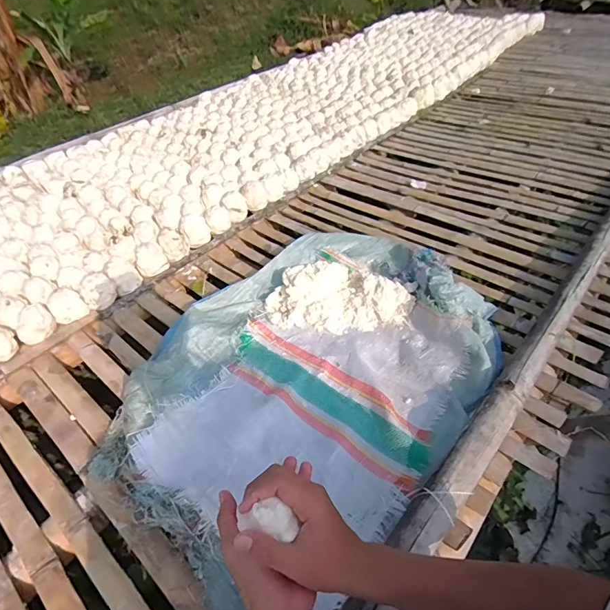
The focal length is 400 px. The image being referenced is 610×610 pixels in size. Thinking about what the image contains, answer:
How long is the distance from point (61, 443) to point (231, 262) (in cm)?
62.0

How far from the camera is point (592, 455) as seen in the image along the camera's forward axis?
130.1cm

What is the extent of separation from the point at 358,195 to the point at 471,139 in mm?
596

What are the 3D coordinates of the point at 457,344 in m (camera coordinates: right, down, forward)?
(0.318, 0.083, 0.824)

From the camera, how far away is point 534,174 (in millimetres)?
1338

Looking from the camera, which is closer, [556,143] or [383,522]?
[383,522]

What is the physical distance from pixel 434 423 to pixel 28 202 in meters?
1.418

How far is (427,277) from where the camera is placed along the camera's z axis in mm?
942

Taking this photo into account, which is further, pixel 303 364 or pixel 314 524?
pixel 303 364

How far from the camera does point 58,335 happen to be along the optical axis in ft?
3.381

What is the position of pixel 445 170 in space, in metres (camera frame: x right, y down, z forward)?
(0.512, -0.485, 1.468)

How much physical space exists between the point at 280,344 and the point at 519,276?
630 mm

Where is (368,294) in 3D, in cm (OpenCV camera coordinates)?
(15.4, -2.3, 96.5)

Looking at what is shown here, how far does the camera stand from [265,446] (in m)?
0.747

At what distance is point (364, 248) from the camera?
3.659 feet

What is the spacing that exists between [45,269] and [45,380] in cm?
33.9

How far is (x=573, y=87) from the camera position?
70.99 inches

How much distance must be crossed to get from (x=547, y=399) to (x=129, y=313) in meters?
1.014

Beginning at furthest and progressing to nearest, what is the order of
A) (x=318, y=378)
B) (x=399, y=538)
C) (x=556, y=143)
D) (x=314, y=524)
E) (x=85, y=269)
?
(x=556, y=143)
(x=85, y=269)
(x=318, y=378)
(x=399, y=538)
(x=314, y=524)

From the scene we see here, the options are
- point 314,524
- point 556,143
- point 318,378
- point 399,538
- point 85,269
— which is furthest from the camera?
point 556,143

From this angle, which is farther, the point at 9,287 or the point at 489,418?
the point at 9,287

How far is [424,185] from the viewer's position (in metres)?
1.389

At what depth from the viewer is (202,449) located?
29.16 inches
